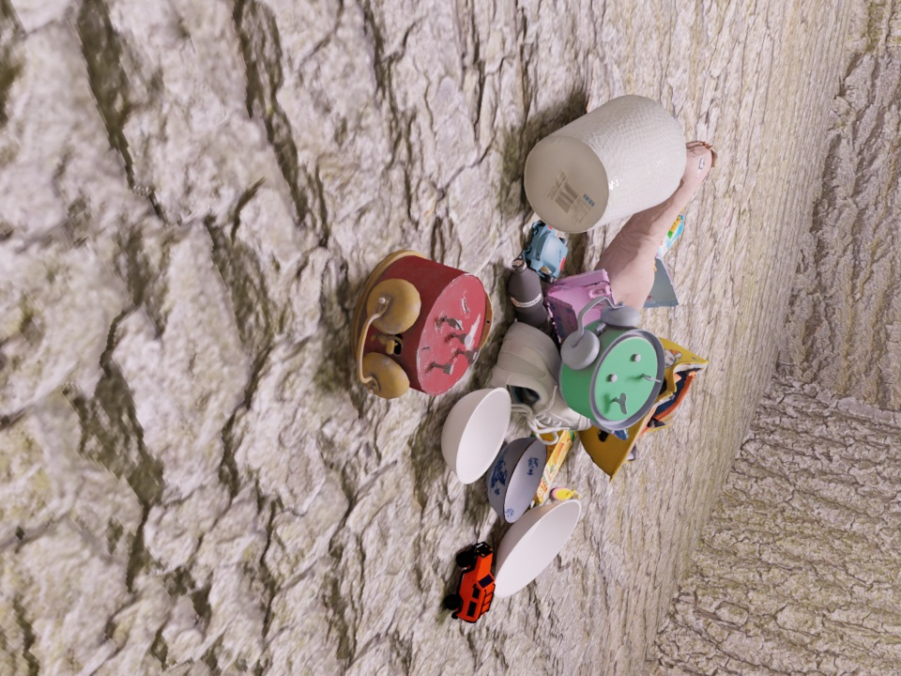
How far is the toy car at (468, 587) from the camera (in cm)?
109.3
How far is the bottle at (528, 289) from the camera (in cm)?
97.0
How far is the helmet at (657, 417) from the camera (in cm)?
131.4
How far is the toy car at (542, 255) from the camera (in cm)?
101.7
